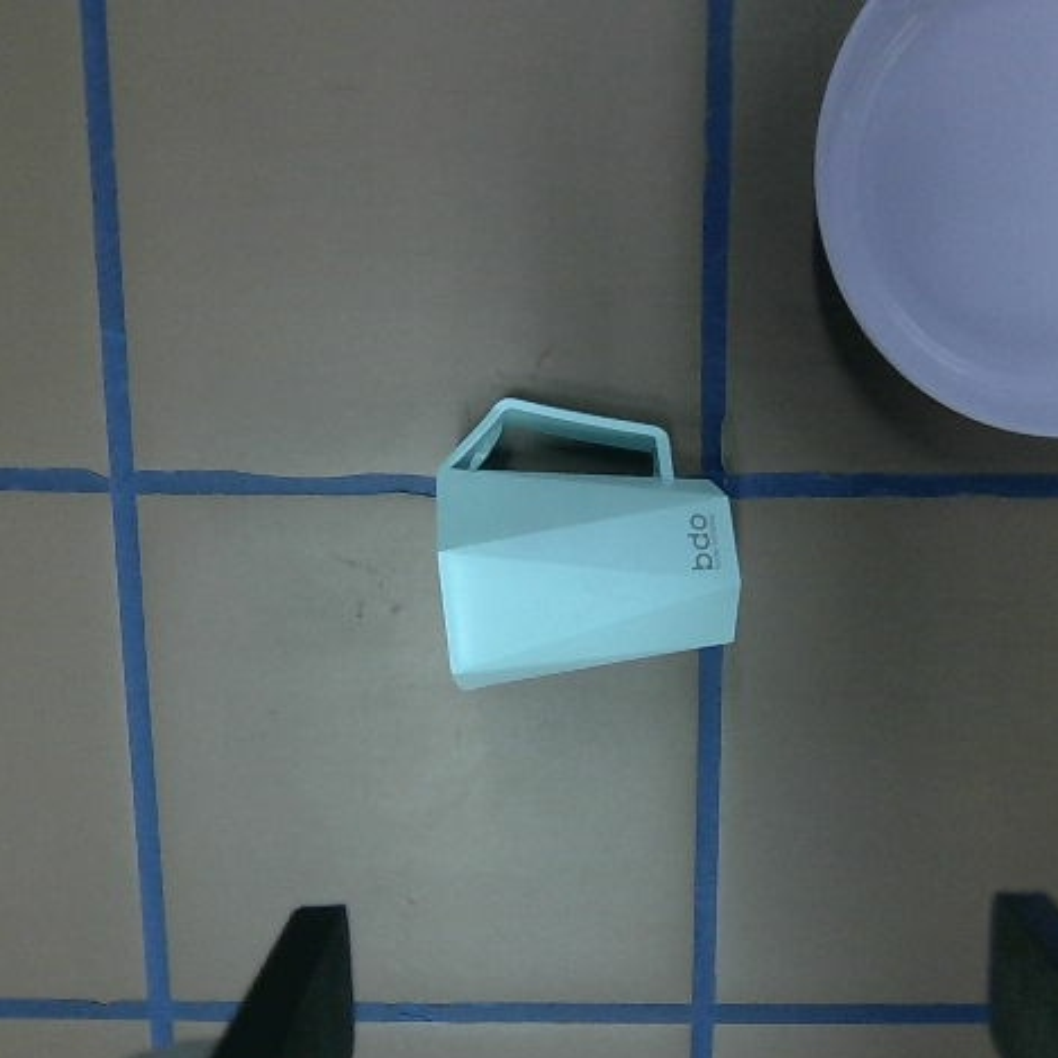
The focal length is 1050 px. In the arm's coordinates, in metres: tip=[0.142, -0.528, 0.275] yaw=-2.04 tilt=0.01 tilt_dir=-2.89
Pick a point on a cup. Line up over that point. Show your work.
Cup: pixel (577, 597)
Going straight down, the gripper lands at: (617, 635)
Gap right in the picture ~ -0.014 m
Gap up in the picture ~ 0.014 m
Picture right, in the arm's axes = (cos(yaw), sin(yaw)) = (cos(-2.04), sin(-2.04)) = (-0.452, -0.892)
Picture up, in the arm's axes = (-sin(yaw), cos(yaw)) = (0.892, -0.452)
Move = gap right * picture right + gap up * picture up = -0.014 * (-0.452, -0.892) + 0.014 * (0.892, -0.452) = (0.019, 0.006) m
New position = tip + move = (0.142, -0.528) + (0.019, 0.006) = (0.161, -0.522) m
Length of the move = sqrt(0.019**2 + 0.006**2) = 0.01992 m
Lined up before moving (within 0.02 m)? 0.01992 < 0.02, so yes
